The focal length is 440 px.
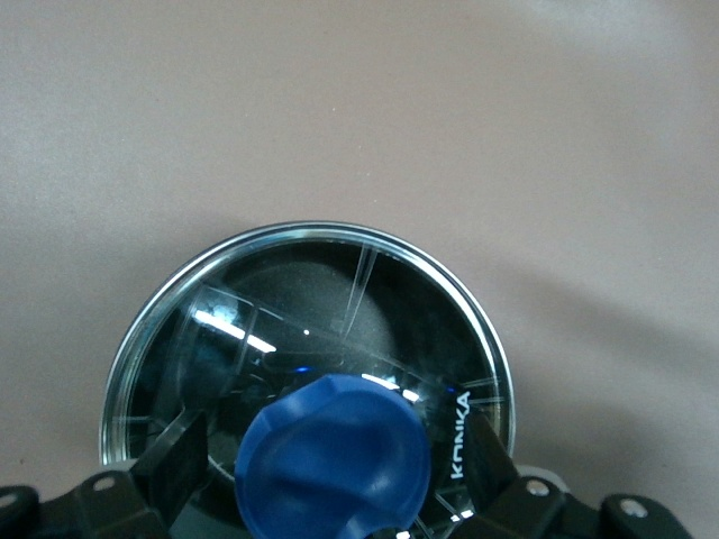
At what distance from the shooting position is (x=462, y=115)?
28.7 cm

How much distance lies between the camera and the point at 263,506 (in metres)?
0.131

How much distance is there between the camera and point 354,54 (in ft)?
0.905

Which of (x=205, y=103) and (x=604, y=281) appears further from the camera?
(x=604, y=281)

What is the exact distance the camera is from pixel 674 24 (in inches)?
12.40

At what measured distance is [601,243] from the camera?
11.84 inches

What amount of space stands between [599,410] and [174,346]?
274 millimetres

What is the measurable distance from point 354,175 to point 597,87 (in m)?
0.186

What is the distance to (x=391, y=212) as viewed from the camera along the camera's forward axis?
0.277 metres

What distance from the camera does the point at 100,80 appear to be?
0.251 m

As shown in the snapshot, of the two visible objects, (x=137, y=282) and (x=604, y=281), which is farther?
(x=604, y=281)

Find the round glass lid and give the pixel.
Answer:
[326,316]

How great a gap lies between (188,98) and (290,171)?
74 mm

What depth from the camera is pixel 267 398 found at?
22.4 centimetres

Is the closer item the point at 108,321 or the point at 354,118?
the point at 108,321

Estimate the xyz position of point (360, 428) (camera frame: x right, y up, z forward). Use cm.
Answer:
(-0.1, -4.9, 13.8)

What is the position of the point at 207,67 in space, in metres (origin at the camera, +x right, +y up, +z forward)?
(-0.094, 0.125, 0.261)

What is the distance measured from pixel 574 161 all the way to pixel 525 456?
0.203 meters
